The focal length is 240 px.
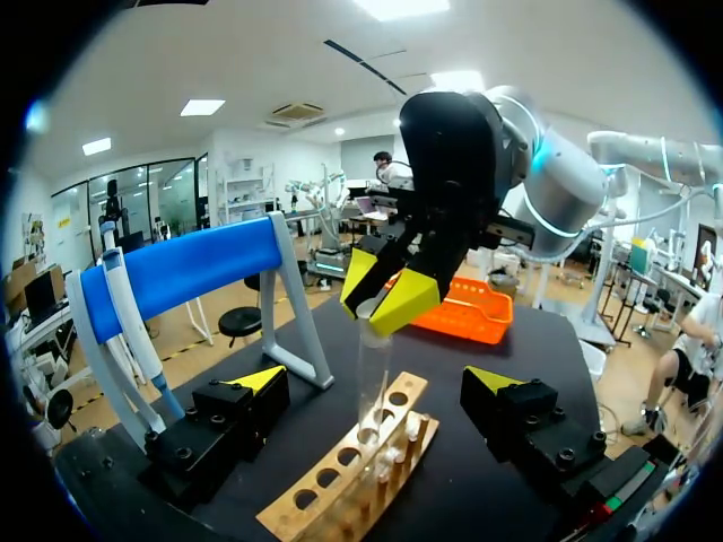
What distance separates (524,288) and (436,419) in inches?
108.26

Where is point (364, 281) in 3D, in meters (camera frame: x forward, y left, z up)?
(0.143, 0.005, 0.000)

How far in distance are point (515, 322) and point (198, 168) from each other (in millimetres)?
6353

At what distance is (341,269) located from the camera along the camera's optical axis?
2.731 meters

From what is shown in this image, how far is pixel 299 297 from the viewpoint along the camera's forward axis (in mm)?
326

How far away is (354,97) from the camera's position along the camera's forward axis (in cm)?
289.9

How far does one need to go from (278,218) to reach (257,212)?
4.829m

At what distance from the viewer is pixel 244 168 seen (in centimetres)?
389.9

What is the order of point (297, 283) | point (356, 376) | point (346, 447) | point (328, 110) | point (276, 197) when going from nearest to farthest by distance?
point (346, 447) < point (297, 283) < point (356, 376) < point (328, 110) < point (276, 197)

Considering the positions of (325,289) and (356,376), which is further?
(325,289)

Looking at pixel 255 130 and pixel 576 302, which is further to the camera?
pixel 255 130

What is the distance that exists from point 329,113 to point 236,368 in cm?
461.1

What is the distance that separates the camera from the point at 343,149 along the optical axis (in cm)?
575.5

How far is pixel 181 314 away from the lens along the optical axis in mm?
1972

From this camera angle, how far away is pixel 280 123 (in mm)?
3704

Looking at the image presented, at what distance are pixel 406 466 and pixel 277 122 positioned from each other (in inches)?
202.67

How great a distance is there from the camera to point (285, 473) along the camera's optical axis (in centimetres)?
21.0

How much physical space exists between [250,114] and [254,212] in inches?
79.27

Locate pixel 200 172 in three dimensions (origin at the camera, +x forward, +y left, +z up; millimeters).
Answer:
(4114, 4039, 2581)

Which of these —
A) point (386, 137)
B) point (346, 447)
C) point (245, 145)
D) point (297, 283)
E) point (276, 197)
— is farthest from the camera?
point (386, 137)

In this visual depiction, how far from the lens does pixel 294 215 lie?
10.579ft

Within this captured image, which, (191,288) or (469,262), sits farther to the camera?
(469,262)

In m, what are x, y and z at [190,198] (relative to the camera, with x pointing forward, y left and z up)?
(4.179, 4.284, 1.974)
